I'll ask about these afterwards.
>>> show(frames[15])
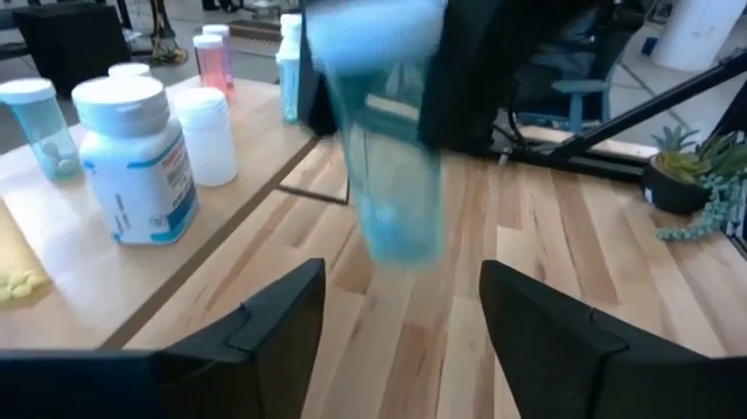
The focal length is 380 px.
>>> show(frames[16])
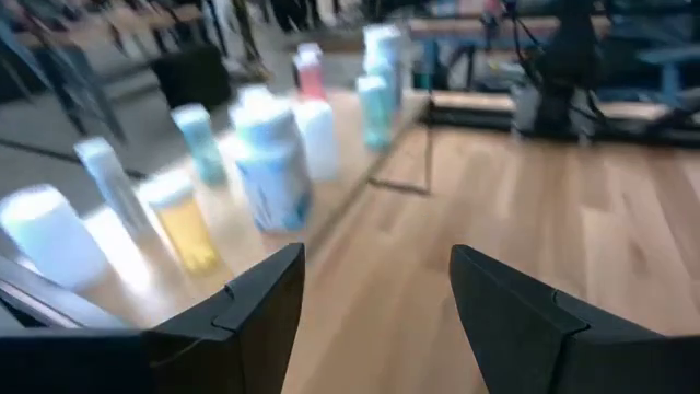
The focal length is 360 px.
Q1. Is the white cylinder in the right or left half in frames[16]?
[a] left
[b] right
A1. [a] left

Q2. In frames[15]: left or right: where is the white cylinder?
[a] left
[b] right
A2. [a] left

